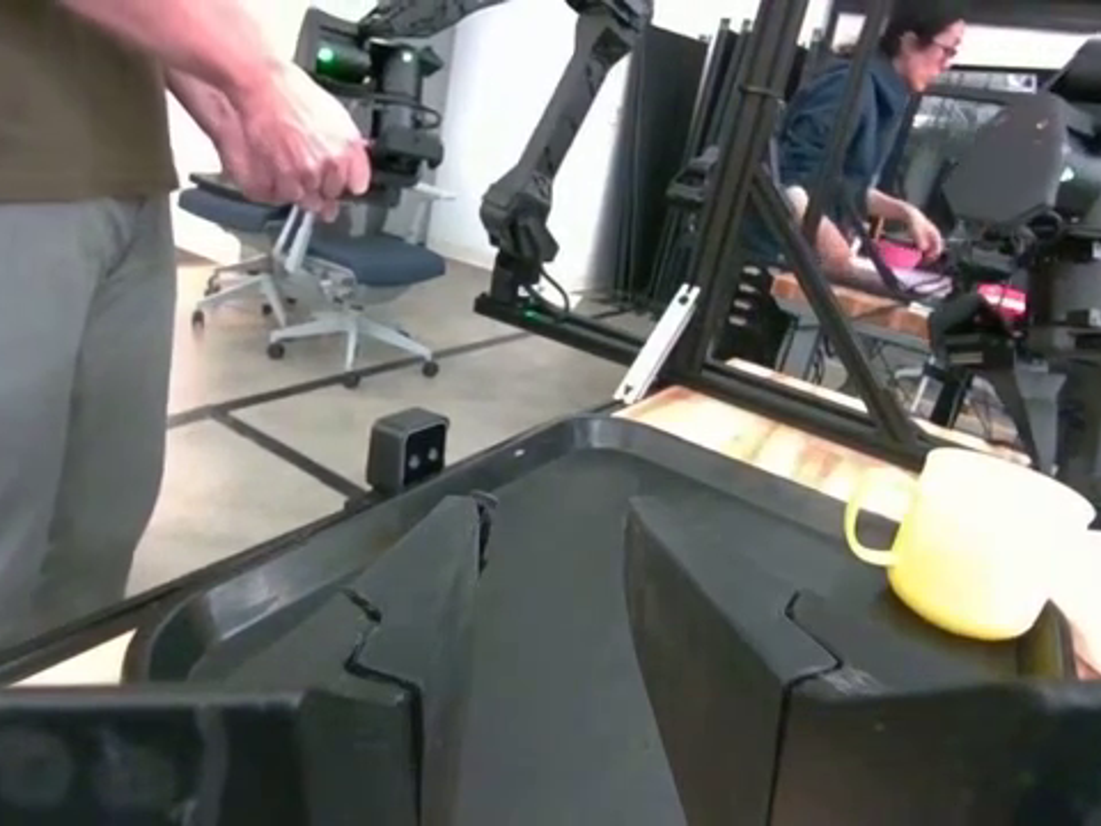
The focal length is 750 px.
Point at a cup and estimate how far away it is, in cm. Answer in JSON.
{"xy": [992, 526], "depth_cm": 40.1}
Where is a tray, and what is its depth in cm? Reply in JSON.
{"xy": [563, 765], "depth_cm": 29.9}
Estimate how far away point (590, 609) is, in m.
0.40
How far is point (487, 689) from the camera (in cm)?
33.3
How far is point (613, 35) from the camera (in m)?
0.80
